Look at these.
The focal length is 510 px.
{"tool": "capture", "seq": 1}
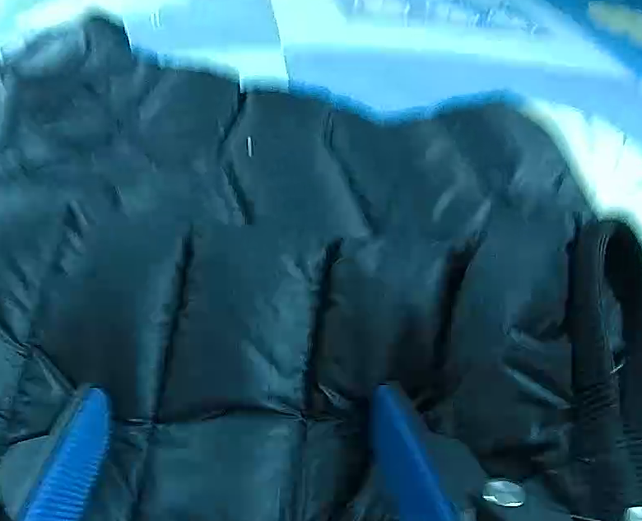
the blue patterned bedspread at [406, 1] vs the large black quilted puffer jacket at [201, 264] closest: the large black quilted puffer jacket
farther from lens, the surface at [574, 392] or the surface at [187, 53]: the surface at [187, 53]
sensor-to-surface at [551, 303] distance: 4.4 inches
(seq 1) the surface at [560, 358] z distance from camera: 4.2 inches
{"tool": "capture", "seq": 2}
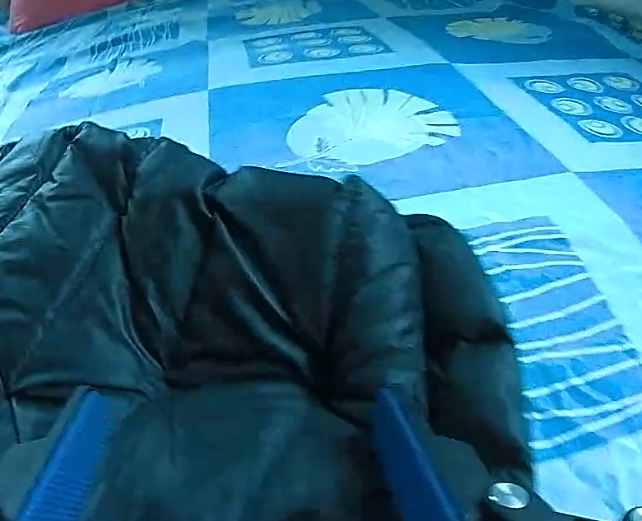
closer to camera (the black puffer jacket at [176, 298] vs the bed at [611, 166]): the black puffer jacket
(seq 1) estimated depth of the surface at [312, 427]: 4.4 inches
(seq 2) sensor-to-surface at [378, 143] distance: 14.4 inches
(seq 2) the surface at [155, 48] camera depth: 25.2 inches
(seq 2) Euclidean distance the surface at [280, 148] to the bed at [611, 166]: 9.8 inches
